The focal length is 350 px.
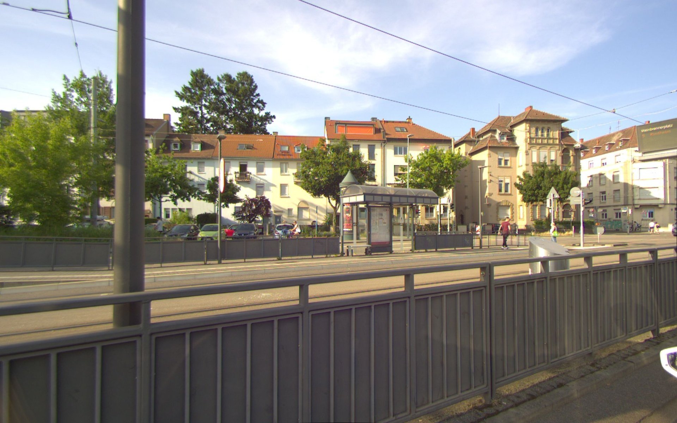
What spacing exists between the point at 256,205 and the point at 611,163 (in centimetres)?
6550

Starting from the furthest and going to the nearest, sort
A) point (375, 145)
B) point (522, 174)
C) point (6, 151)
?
1. point (375, 145)
2. point (522, 174)
3. point (6, 151)

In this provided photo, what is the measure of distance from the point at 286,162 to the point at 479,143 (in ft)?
95.6

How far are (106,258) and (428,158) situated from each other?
3368cm

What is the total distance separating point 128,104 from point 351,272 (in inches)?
365

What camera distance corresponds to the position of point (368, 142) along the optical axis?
4971 centimetres

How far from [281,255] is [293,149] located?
3676cm

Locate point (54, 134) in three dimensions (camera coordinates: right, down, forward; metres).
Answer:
(-15.89, -4.22, 19.23)

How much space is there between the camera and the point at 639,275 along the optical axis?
12.5ft

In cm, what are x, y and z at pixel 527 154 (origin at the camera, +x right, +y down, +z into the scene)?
(2689, -824, 5003)

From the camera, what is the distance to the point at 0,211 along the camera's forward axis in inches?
730

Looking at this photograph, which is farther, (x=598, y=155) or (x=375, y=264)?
(x=598, y=155)

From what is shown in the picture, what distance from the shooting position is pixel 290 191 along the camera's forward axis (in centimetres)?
4828

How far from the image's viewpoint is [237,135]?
168 feet

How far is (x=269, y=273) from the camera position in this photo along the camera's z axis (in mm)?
10267

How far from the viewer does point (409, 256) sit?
45.2ft

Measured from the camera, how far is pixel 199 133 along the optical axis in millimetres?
50988

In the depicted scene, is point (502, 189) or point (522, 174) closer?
point (522, 174)

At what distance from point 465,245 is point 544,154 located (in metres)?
39.1

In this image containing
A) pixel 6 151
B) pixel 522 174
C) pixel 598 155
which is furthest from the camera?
pixel 598 155

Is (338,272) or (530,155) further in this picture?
(530,155)

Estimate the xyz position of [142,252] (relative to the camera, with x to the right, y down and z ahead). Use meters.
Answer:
(-6.65, 1.23, 11.64)

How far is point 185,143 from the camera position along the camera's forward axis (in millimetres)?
48450
